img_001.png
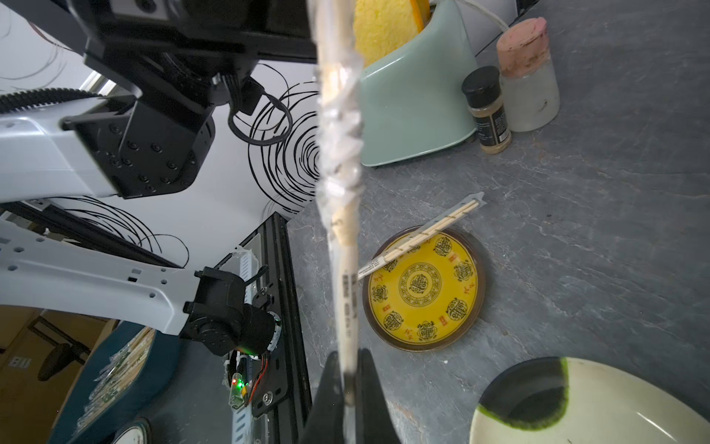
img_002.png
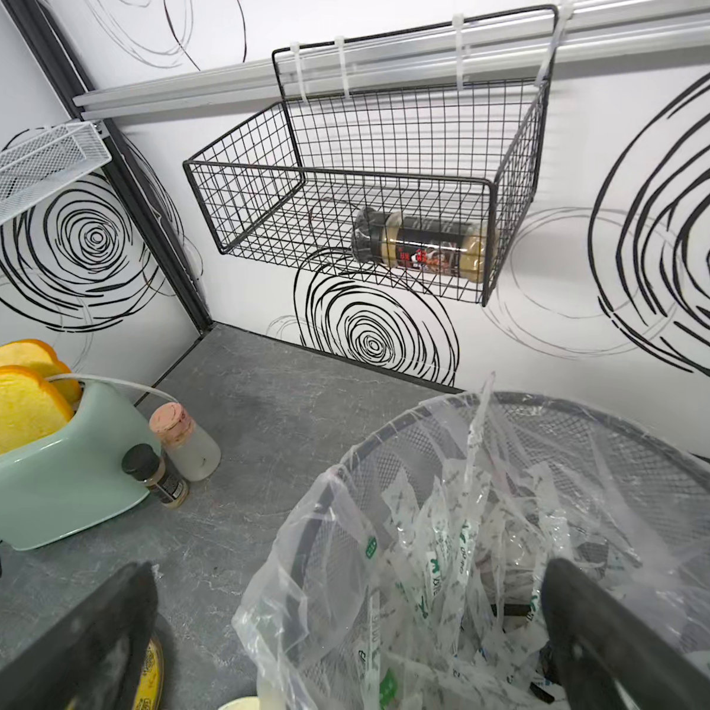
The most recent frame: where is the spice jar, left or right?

left

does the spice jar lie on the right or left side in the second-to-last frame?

right

